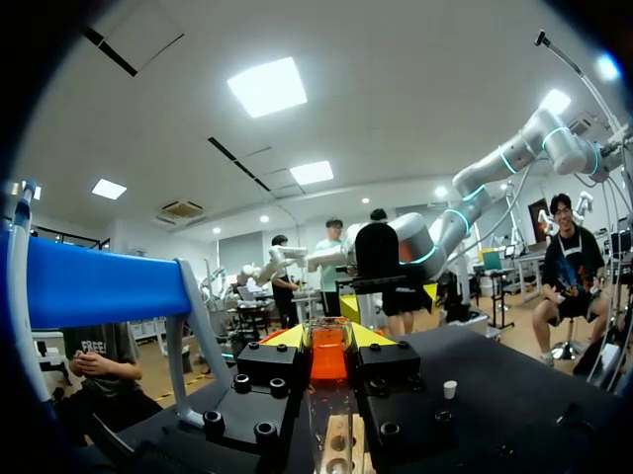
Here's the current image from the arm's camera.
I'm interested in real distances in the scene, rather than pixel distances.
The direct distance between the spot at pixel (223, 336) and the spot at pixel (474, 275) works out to 10.9 feet.
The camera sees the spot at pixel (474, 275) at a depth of 7.1 feet.
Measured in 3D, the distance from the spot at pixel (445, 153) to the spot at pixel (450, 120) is 2.9 feet.
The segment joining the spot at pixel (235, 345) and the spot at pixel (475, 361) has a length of 8.1 feet.
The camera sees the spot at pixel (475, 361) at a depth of 1.0 feet.
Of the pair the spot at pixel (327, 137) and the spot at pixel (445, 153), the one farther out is the spot at pixel (445, 153).
